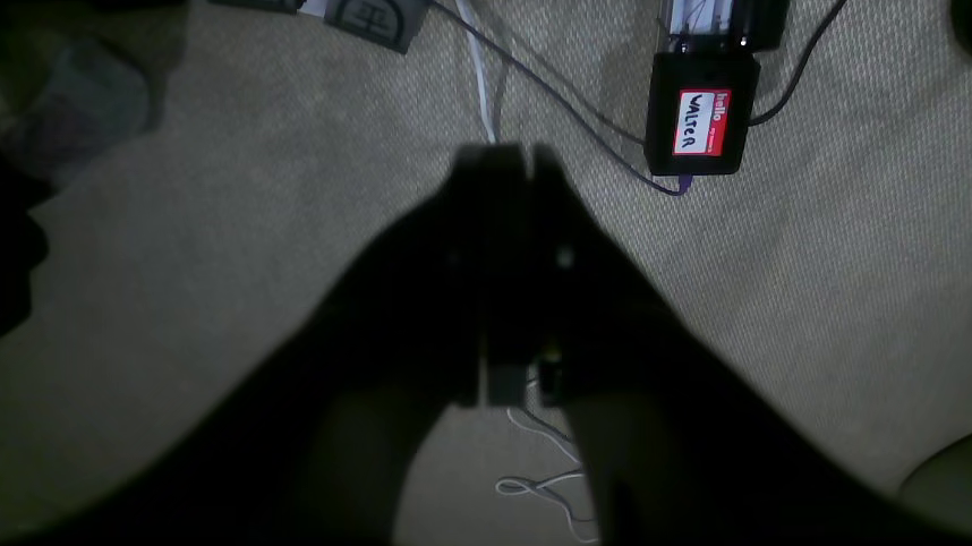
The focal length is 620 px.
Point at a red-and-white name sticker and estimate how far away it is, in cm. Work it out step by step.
Pixel: (700, 119)
Edges: (698, 155), (706, 89)
Size in pixels = sqrt((706 - 698)**2 + (155 - 89)**2) = 66 px
Real size ~ 6.9 cm
Distance = focal length * real size / size in pixels = 620 * 6.9 / 66 = 64.8 cm
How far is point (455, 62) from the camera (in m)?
0.640
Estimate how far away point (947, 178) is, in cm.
68.5
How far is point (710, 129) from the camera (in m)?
0.628
